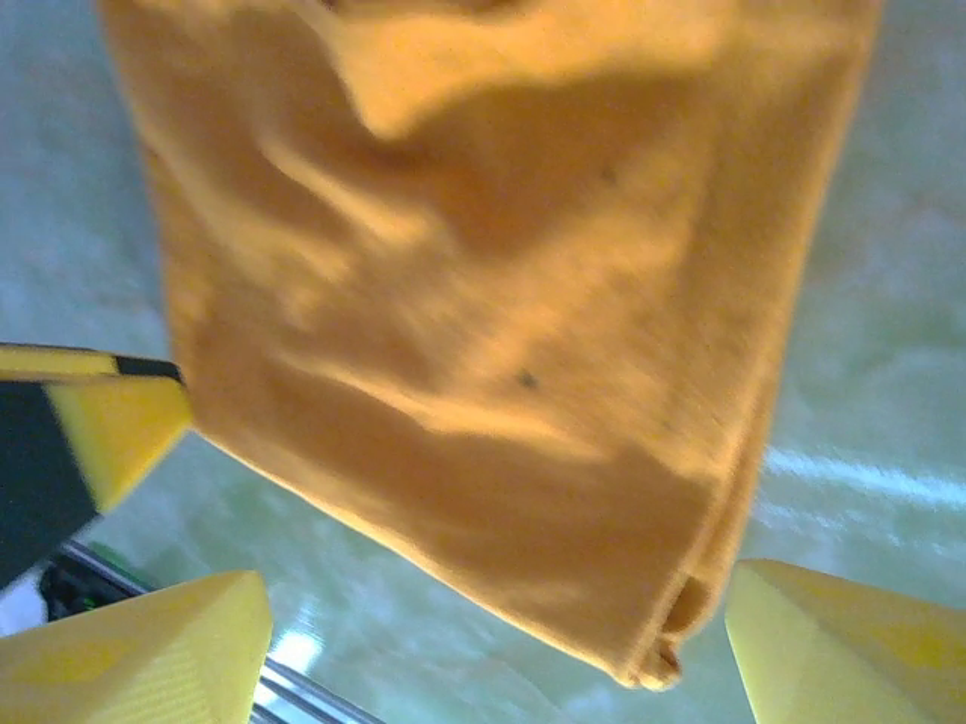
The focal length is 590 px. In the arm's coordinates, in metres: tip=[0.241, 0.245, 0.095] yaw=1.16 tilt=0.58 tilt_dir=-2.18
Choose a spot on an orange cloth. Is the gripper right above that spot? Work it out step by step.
Orange cloth: at (485, 249)
Where the gripper would land: (647, 424)
Error right in the picture ≈ -0.040 m
Error up in the picture ≈ 0.044 m
Picture right, in the arm's axes = (cos(yaw), sin(yaw)) = (cos(1.16), sin(1.16)) = (0.399, 0.917)
Picture up, in the arm's axes = (-sin(yaw), cos(yaw)) = (-0.917, 0.399)
Move = error right × picture right + error up × picture up = -0.040 × (0.399, 0.917) + 0.044 × (-0.917, 0.399) = (-0.056, -0.019) m
Goal = tip + move = (0.241, 0.245) + (-0.056, -0.019) = (0.185, 0.226) m
Length of the move = √((-0.056)² + (-0.019)²) = 0.059 m
Lined up (within 0.02 m)? 0.059 ≥ 0.02, so no
